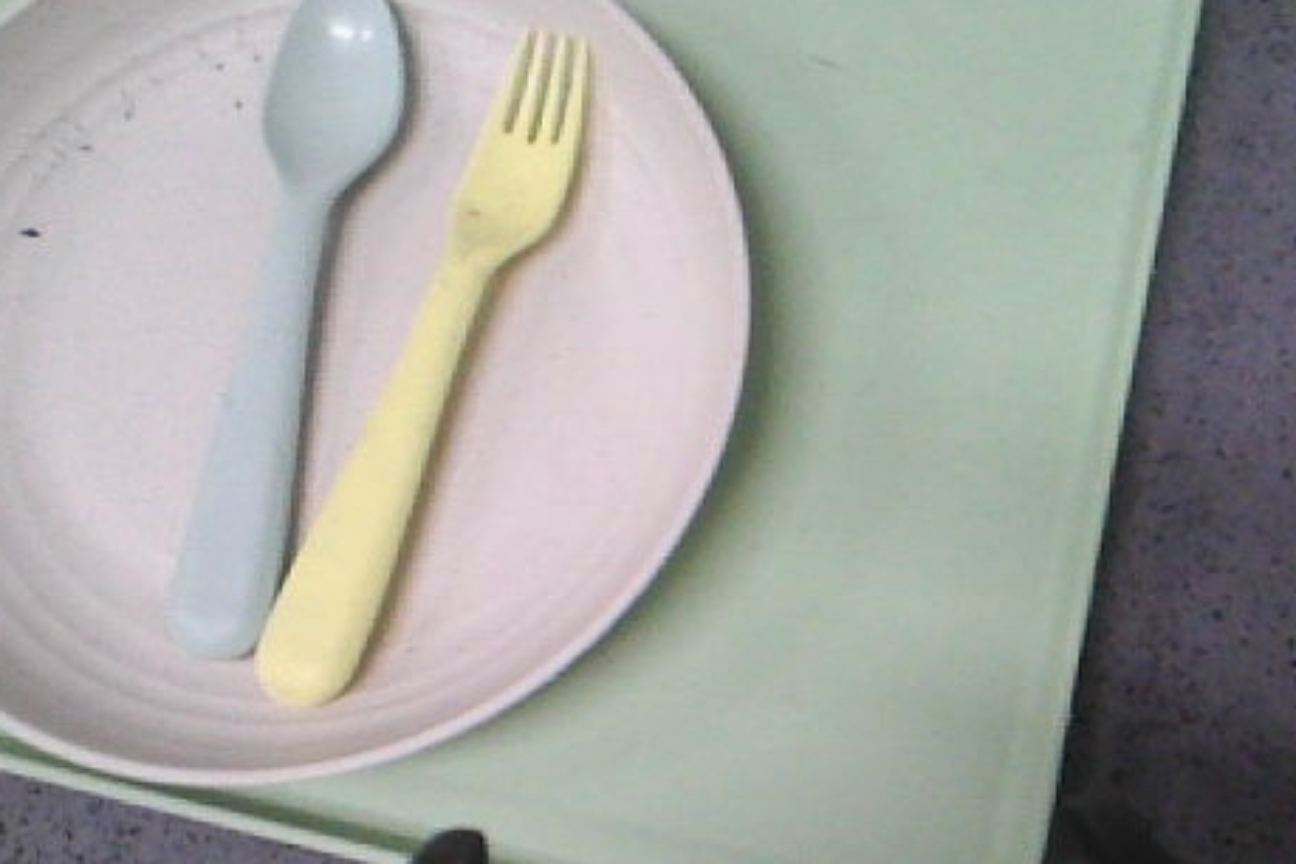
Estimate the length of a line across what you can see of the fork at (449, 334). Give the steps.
Actual span ~ 16.3 cm
Opposite edges: (289, 702), (578, 39)
Apparent span = sqrt((578 - 289)**2 + (702 - 39)**2) = 723 px
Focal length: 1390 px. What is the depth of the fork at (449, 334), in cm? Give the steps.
Distance = focal length * actual span / apparent span = 1390 * 16.3 / 723 = 31.3 cm
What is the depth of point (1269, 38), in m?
0.336
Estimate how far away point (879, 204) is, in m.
0.326
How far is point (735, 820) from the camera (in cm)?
29.2
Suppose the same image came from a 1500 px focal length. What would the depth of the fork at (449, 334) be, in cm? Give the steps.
Distance = focal length * actual span / apparent span = 1500 * 16.3 / 723 = 33.8 cm
